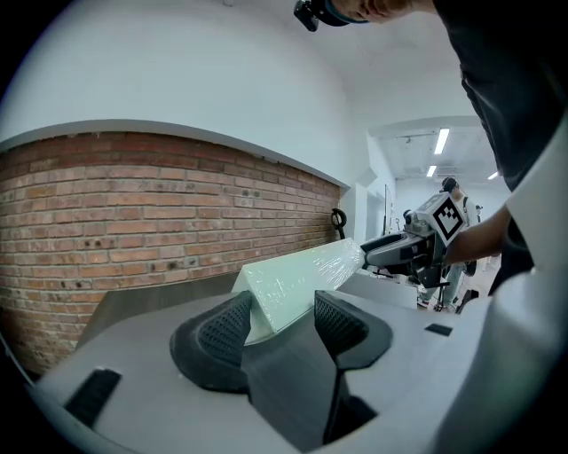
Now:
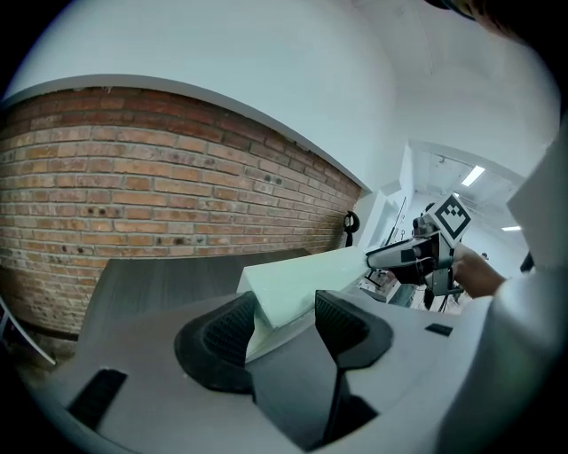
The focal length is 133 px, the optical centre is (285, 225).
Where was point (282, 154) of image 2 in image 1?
[254, 170]
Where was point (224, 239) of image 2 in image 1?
[215, 258]
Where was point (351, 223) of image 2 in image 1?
[339, 220]
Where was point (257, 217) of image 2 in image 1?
[244, 231]
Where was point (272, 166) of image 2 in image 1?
[247, 181]
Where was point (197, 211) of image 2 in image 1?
[185, 233]
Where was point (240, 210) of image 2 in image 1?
[226, 226]
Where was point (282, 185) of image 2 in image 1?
[261, 197]
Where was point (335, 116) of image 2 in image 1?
[291, 126]
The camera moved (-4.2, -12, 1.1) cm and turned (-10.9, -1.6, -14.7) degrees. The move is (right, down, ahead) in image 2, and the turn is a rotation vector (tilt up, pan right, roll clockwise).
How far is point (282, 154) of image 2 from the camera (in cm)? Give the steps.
Match in image 1: (254, 170)
Lens distortion: small
With the camera's turn undone = (254, 170) rotated by (10.9, 1.6, 14.7) degrees = (275, 131)
Parallax in y = 131 - 154 = -23 px
Pixels from centre = 131 - 225 = -94 px
Depth = (focal length × move down - pixels from centre × move ahead) / parallax = (133 × (-12) - (-94) × 1.1) / (-23) = (-1596 - (-103.4)) / (-23) = -1492.6 / (-23) = 64.9 cm
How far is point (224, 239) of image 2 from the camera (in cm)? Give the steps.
Match in image 1: (215, 258)
Lens distortion: too large to triangulate
Depth by eye ≈ 64.8 cm
